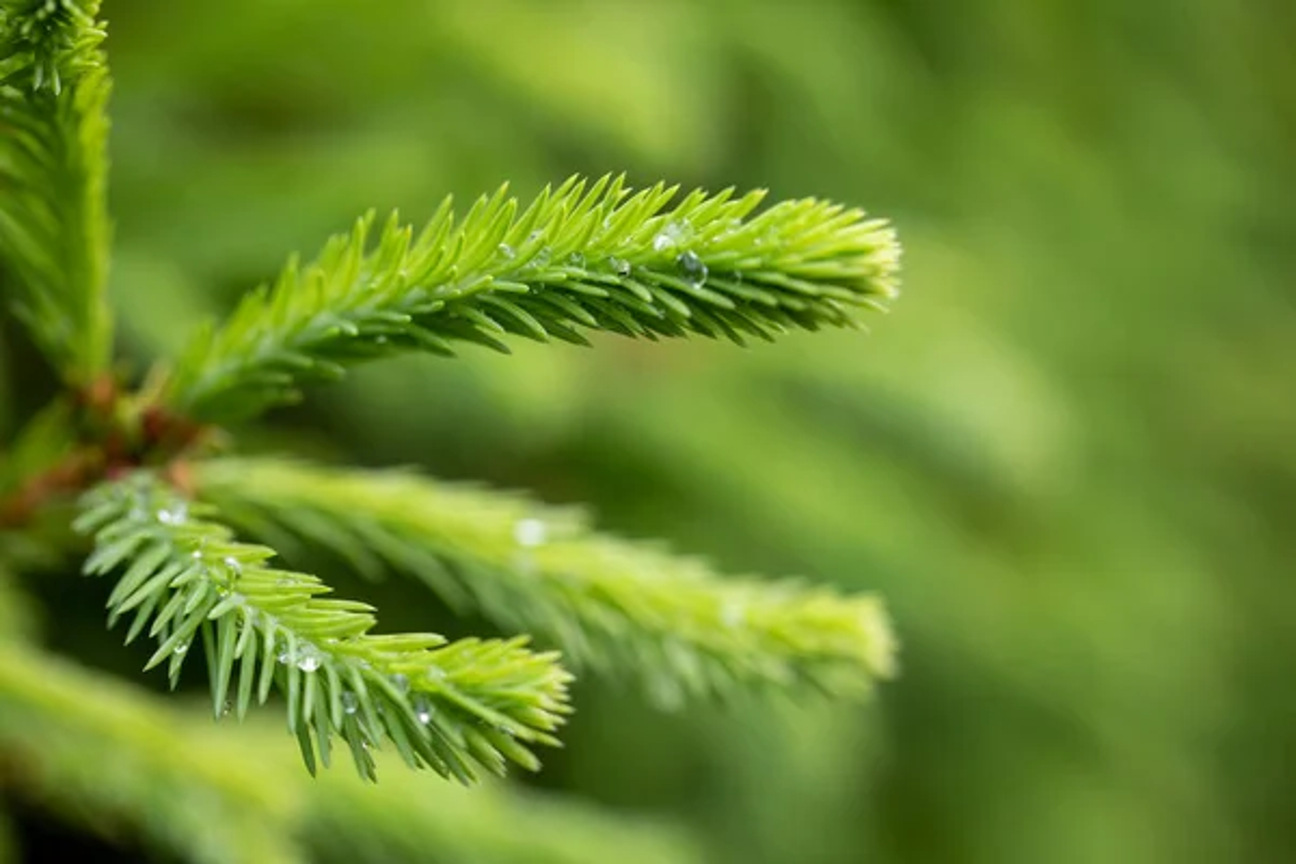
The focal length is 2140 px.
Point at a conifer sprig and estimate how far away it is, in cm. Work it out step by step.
Pixel: (541, 281)
Edge pixels: (178, 366), (891, 230)
Apparent size = sqrt((891 - 178)^2 + (366 - 230)^2) = 726 px
True size ≈ 7.0 cm
Depth = focal length * true size / apparent size = 2140 * 7.0 / 726 = 20.6 cm
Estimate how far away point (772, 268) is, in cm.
20.5
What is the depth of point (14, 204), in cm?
22.5
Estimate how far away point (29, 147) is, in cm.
21.7
